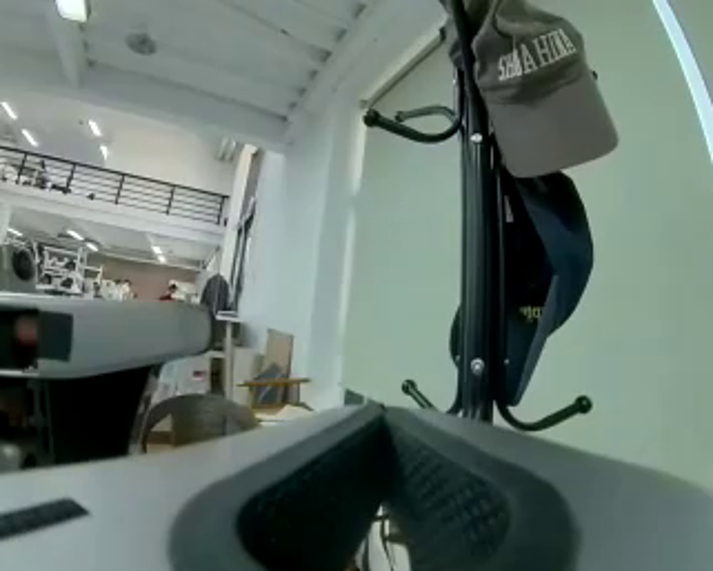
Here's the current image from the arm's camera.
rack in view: Yes
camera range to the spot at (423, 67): 156 cm
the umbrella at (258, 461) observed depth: Not in the image
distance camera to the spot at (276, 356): 230 cm
